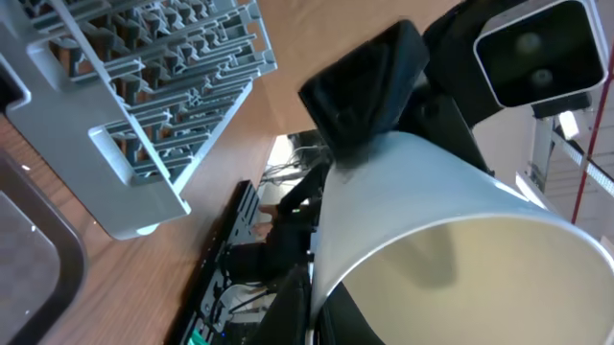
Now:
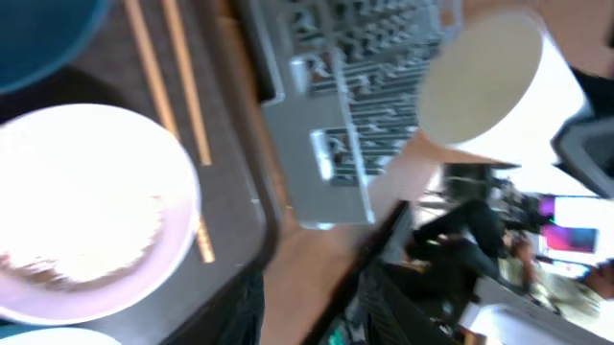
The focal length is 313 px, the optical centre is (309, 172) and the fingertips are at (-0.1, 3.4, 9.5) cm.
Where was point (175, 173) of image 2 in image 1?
out of view
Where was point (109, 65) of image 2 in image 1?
out of view
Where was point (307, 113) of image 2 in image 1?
[72, 110]
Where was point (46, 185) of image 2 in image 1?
out of view
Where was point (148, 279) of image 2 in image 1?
out of view
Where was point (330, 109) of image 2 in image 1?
[102, 101]
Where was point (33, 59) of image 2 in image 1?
out of view
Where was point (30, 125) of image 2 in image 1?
out of view
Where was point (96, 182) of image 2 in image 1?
out of view
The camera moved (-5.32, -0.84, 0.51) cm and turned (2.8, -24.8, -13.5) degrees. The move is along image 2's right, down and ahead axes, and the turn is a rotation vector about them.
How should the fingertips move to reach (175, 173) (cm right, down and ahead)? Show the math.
In image 1: out of view, so can't triangulate
Depth ≈ 21.7 cm
Right of the camera = (x − centre x) × depth ÷ focal length = (175 − 309) × 21.7 ÷ 313 = -9.3 cm
Down from the camera = (y − centre y) × depth ÷ focal length = (173 − 172) × 21.7 ÷ 313 = 0.1 cm
From the fingertips = (right, down, depth) − fingertips = (-9.3, 0.1, 21.7) − (-0.1, 3.4, 9.5) = (-9.2, -3.3, 12.2) cm
Between the fingers? no
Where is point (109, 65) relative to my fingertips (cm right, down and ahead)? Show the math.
In image 1: out of view, so can't triangulate
Depth ≈ 21.5 cm
Right of the camera ≈ -13.9 cm
Down from the camera ≈ -7.5 cm
From the fingertips = (right, down, depth) − fingertips = (-13.9, -7.5, 21.5) − (-0.1, 3.4, 9.5) = (-13.8, -10.9, 12.0) cm
Between the fingers? no
